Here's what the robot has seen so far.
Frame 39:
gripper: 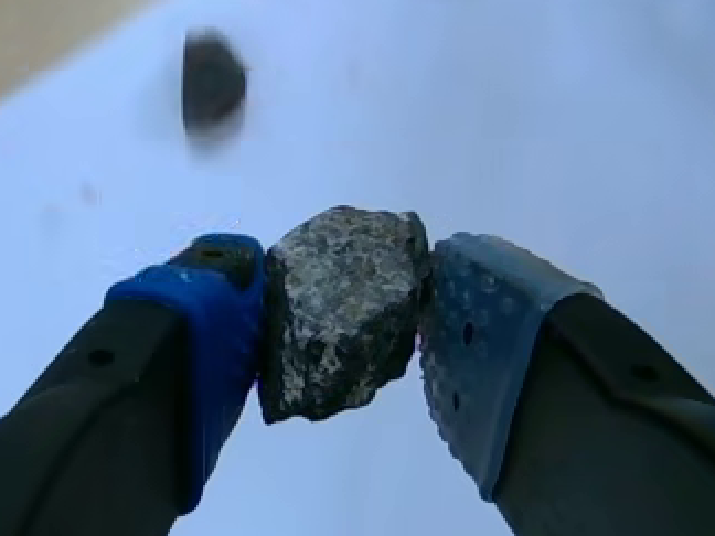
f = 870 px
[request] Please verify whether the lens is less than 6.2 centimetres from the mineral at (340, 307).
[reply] Nope
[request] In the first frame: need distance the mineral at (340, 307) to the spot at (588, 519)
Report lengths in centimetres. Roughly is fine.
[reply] 5 centimetres
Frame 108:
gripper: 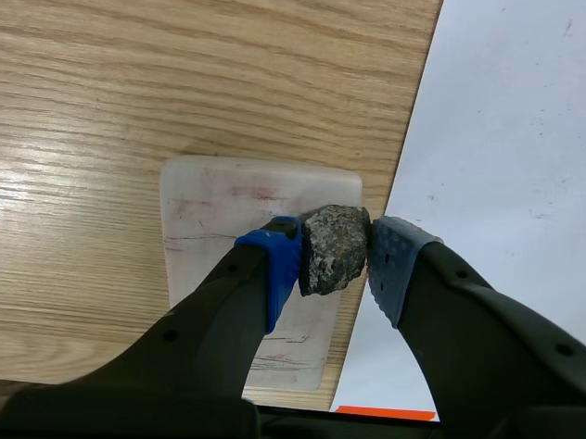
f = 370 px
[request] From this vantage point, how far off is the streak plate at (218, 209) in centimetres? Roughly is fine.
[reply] 11 centimetres
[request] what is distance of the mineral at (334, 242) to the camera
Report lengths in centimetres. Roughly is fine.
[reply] 12 centimetres
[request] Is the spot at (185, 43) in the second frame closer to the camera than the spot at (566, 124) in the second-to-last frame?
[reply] Yep
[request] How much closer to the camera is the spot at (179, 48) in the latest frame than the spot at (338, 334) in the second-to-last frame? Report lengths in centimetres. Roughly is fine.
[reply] 3 centimetres
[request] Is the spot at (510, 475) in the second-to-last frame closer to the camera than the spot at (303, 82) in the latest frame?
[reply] Nope
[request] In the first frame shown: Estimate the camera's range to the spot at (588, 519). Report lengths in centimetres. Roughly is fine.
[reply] 11 centimetres
